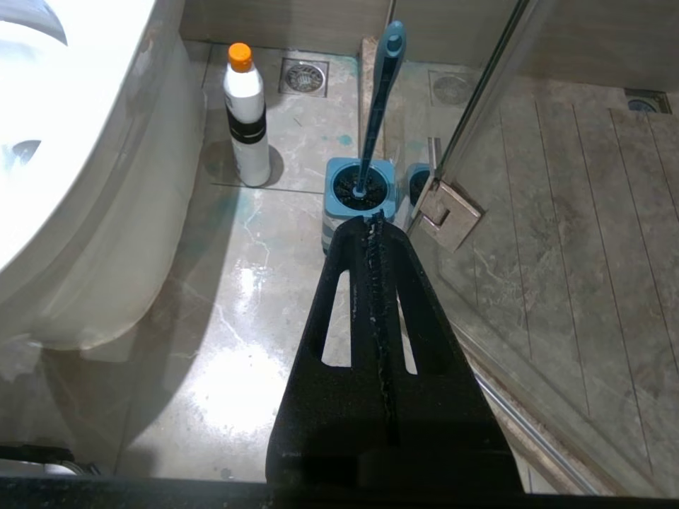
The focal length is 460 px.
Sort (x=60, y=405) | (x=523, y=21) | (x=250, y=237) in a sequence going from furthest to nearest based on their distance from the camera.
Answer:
(x=250, y=237)
(x=60, y=405)
(x=523, y=21)

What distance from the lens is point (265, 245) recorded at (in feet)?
2.612

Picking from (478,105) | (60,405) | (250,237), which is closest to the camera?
(478,105)

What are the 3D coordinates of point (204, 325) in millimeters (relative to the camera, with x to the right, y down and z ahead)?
(-219, 115, 727)

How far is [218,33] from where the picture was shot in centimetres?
95.6

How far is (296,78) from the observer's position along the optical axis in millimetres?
965

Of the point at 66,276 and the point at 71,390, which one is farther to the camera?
the point at 71,390

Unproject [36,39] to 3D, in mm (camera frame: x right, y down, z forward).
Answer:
(-349, -247, 508)

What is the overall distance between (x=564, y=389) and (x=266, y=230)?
54.0cm

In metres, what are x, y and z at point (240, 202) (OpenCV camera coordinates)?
(-0.181, -0.095, 0.825)

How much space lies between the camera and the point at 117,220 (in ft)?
1.772

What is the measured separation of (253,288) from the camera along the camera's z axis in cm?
76.1

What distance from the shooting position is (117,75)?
410mm

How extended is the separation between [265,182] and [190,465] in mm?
487

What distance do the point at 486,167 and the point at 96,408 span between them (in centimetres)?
63.3

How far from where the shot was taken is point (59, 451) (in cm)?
58.1

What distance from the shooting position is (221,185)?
83.4 centimetres

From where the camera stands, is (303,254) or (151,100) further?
(303,254)

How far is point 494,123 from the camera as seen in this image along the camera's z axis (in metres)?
0.382

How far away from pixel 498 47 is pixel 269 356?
21.46 inches

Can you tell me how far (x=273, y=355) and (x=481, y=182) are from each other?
1.419ft

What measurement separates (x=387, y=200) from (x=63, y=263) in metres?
0.412

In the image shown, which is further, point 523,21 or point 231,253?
point 231,253
